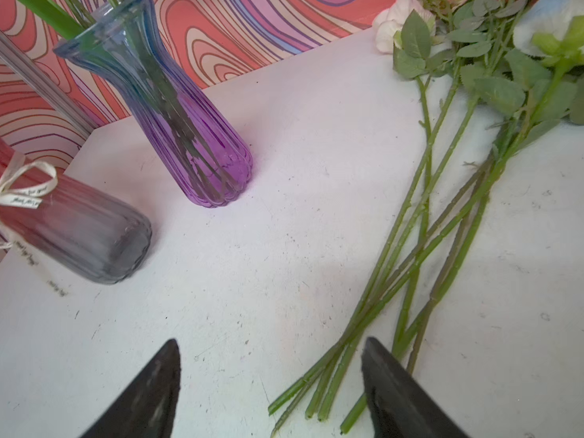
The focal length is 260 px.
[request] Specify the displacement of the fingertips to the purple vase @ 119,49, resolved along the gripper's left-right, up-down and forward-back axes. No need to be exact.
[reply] left by 118mm, up by 94mm and forward by 189mm
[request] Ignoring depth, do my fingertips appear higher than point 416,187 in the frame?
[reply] no
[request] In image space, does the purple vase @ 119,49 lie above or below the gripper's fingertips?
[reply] above
